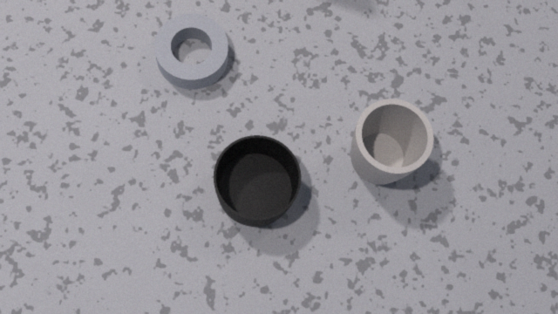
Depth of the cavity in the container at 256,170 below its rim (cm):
3.2 centimetres
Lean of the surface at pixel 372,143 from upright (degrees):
90 deg
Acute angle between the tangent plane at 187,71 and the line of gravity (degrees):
90 deg
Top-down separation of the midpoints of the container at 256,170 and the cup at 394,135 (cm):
10.0 centimetres
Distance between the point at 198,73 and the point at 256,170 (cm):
8.7 centimetres
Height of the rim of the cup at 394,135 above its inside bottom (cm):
4.8 centimetres
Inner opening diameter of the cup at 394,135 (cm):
4.8 centimetres
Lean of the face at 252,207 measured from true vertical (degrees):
90 deg
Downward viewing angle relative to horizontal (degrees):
72 deg
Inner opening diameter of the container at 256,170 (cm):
5.9 centimetres
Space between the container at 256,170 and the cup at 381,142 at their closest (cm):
4.2 centimetres
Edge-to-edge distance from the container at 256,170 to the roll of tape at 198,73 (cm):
6.1 centimetres
